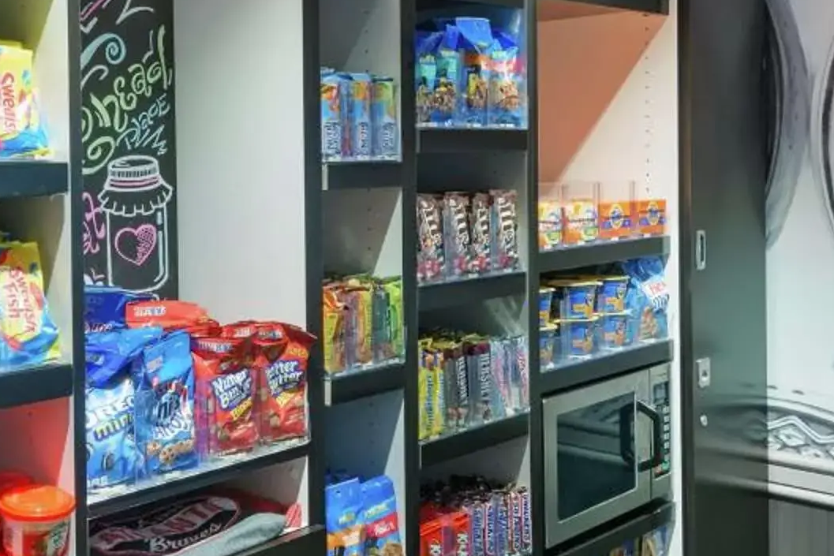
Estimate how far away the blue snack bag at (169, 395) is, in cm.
174.4
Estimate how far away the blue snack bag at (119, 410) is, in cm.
169.4
